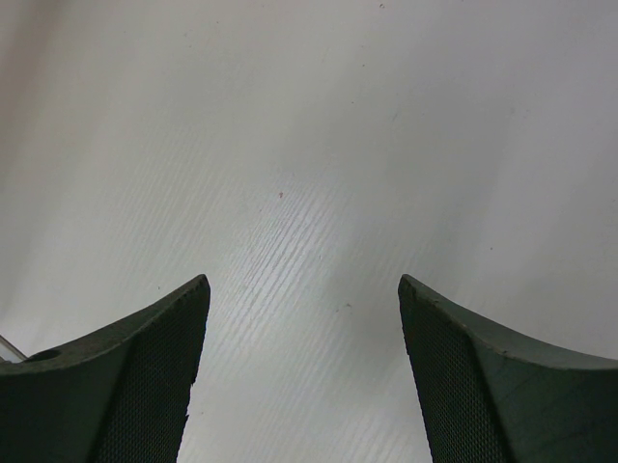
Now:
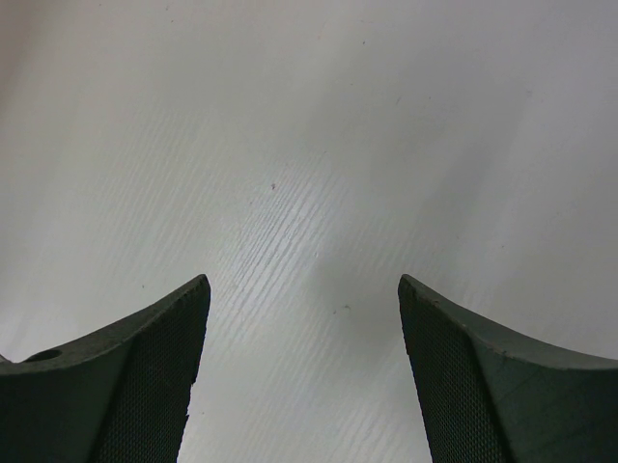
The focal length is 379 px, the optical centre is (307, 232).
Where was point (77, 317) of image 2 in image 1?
[96, 317]
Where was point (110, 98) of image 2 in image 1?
[132, 115]
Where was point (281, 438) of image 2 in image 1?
[287, 431]
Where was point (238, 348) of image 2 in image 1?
[246, 345]
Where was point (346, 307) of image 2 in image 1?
[348, 306]
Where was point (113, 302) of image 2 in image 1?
[130, 303]
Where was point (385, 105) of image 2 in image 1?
[384, 121]
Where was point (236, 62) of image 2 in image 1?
[248, 82]
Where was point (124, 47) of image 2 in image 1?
[146, 69]
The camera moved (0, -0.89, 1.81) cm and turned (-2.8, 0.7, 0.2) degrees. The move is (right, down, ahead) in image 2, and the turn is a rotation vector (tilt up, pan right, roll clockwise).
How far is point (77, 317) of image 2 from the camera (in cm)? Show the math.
Match in image 1: (96, 317)
Lens distortion: small
Corrected for the turn = (96, 317) rotated by (2.8, -0.7, -0.2) degrees = (92, 299)
Parallax in y = 299 - 317 = -18 px
Pixels from centre = 299 - 232 = 67 px
Depth = (focal length × move down - pixels from centre × move ahead) / parallax = (379 × (-0.89) - 67 × 1.81) / (-18) = (-337.31 - 121.27) / (-18) = -458.58 / (-18) = 25.5 cm
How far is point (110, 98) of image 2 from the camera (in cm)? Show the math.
Match in image 1: (132, 115)
Lens distortion: small
Corrected for the turn = (132, 115) rotated by (2.8, -0.7, -0.2) degrees = (123, 94)
Parallax in x = 123 - 110 = 13 px
Pixels from centre = 123 - 307 = -184 px
Depth = (focal length × move right - pixels from centre × move ahead) / parallax = (379 × 0 - (-184) × 1.81) / 13 = (0 - (-333.04)) / 13 = 333.04 / 13 = 25.6 cm
